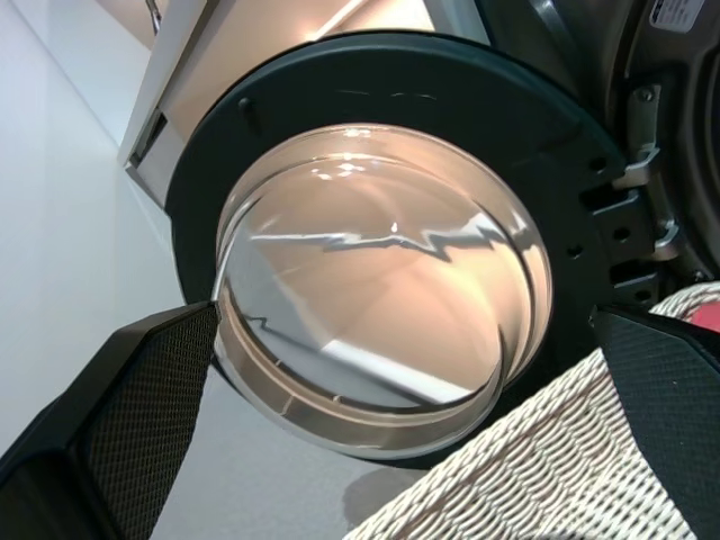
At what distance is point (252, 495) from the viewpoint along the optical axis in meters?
0.905

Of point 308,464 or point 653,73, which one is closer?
point 653,73

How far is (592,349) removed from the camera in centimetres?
34.9

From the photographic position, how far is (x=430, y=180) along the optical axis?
30.0 centimetres

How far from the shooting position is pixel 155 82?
30.65 inches

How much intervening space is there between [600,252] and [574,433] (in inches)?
5.03

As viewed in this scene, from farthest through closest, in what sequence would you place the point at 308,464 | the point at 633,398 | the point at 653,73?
1. the point at 308,464
2. the point at 653,73
3. the point at 633,398

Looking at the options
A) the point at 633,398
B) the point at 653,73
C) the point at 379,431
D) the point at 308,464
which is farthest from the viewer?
the point at 308,464

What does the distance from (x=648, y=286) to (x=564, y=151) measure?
0.392ft

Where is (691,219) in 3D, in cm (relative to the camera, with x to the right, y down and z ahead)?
(24.0, -3.9, 31.4)

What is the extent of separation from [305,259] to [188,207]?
0.120 meters

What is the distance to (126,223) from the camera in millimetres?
1512

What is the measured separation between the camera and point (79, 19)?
4.333ft

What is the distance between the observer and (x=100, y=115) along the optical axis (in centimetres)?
140.8

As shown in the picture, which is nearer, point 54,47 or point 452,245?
point 452,245

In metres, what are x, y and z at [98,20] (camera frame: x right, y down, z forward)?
(-0.796, -0.784, 1.349)

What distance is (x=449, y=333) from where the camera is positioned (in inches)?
13.60

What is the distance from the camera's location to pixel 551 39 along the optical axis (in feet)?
0.979

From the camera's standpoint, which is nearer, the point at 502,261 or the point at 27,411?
the point at 502,261

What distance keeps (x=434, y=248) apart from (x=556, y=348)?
0.445 feet

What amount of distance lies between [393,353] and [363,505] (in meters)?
0.497

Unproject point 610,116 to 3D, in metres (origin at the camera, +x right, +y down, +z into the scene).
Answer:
(0.173, -0.108, 0.299)

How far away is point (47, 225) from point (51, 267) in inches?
5.23
